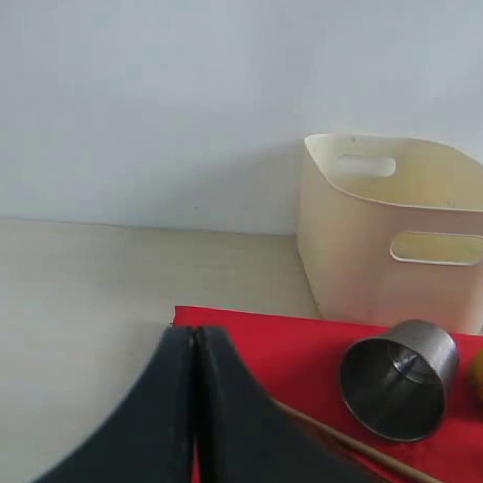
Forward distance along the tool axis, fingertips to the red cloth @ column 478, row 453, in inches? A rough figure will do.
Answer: About 7 in along the axis.
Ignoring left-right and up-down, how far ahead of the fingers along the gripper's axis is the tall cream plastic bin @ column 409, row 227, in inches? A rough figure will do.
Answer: 12 in.
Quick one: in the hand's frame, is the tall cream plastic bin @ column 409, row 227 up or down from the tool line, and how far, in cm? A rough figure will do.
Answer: It's 8 cm down in the gripper's frame.
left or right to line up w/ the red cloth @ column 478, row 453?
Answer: Confirmed: right.
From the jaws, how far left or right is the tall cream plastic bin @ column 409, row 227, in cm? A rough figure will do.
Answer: 18 cm to the right or so.
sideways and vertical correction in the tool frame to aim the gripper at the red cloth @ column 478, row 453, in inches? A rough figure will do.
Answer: It's 8 in to the right and 8 in down in the gripper's frame.
